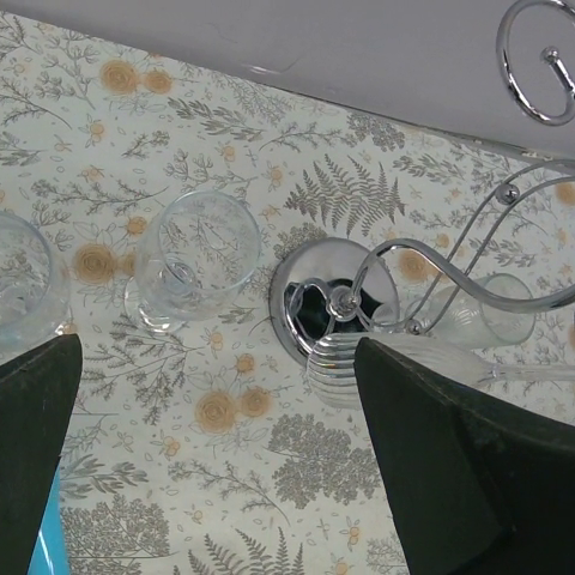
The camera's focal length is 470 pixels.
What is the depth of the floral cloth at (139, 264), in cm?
46.6
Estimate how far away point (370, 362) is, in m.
0.135
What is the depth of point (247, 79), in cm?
53.8
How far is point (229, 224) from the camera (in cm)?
48.8
